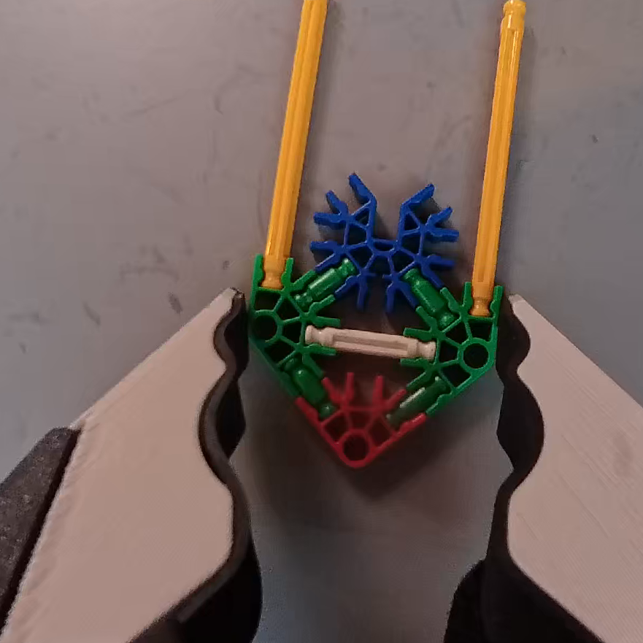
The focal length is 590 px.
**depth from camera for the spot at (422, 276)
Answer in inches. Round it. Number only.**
6

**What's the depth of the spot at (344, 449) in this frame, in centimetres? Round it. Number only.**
15

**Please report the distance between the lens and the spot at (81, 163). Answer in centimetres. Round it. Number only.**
17

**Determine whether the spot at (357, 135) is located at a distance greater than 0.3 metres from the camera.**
No

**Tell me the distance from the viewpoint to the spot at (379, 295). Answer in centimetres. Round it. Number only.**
16

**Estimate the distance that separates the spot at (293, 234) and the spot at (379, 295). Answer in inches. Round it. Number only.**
1

